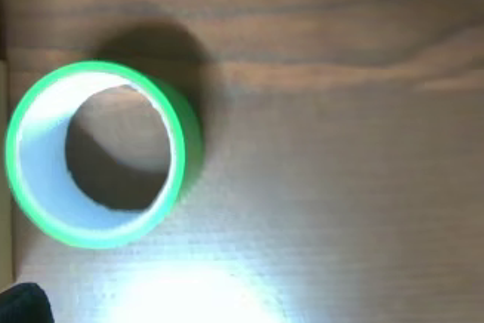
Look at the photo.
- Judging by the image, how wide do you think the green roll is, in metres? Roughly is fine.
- About 0.09m.
